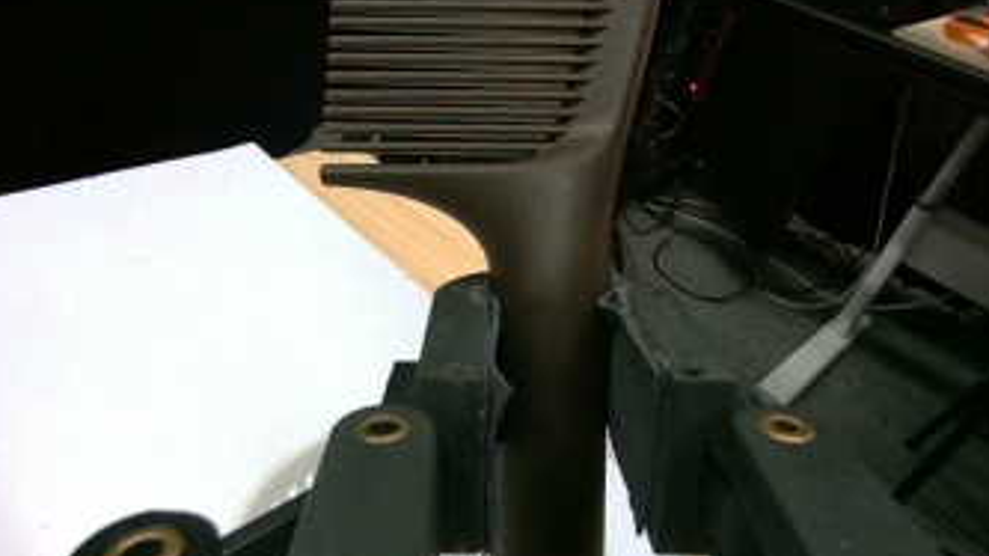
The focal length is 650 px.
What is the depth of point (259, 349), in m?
0.352
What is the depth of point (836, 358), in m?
1.518
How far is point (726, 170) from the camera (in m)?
1.771
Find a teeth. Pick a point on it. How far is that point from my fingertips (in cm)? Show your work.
Where the fingertips would meet: at (545, 328), depth ≈ 11.2 cm
Teeth: at (467, 16), depth ≈ 8.0 cm
Forward = object depth - fingertip depth = 8.0 - 11.2 = -3.2 cm
Right of the fingertips ≈ -1.2 cm
Down from the fingertips ≈ -4.1 cm
Total distance = √(forward² + right² + down²) = √((-3.2)² + (-1.2)² + (-4.1)²) = 5.3 cm
